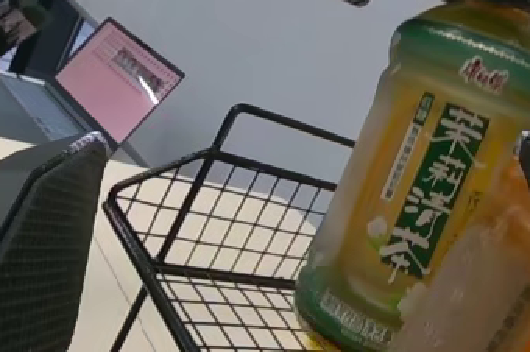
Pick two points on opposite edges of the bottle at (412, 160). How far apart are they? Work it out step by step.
True span ~ 12.2 cm
Endpoints: (299, 315), (523, 11)
Span in pixels = sqrt((523 - 299)**2 + (315 - 11)**2) = 378 px
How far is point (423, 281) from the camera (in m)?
0.18
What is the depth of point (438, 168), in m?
0.18
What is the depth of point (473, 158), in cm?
17.9
